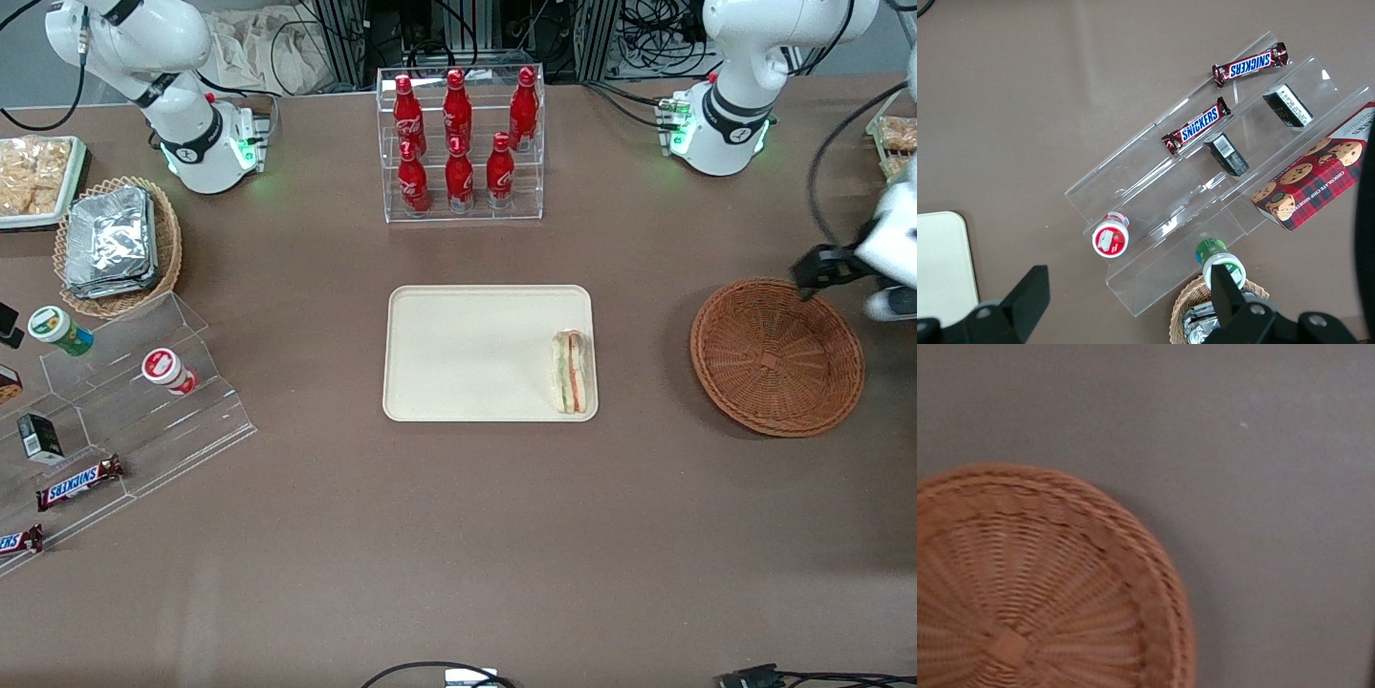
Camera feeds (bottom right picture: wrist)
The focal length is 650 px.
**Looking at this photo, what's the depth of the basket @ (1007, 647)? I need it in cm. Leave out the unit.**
52.1

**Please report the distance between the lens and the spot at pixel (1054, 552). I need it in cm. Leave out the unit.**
51.9

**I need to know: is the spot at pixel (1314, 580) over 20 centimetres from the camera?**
Yes

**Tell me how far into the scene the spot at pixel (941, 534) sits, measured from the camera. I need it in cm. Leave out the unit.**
51.4

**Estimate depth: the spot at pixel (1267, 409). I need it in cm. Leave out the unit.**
53.4

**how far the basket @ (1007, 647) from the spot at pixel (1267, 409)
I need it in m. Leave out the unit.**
0.282

